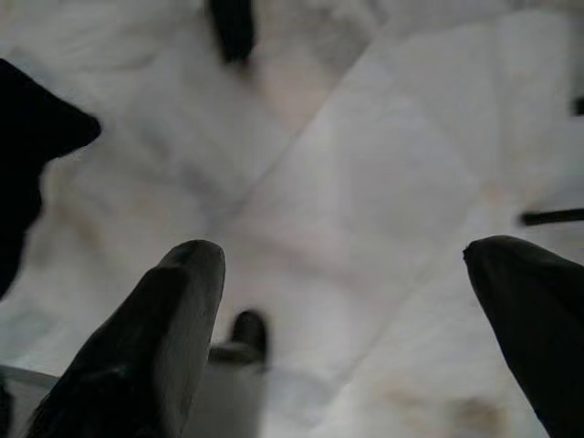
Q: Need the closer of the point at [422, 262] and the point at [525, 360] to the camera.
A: the point at [525, 360]
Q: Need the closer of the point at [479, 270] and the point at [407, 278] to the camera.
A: the point at [479, 270]
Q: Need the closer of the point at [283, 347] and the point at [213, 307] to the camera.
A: the point at [213, 307]
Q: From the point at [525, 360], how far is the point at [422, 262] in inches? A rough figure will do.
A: 23 inches
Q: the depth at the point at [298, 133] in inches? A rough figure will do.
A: 25 inches
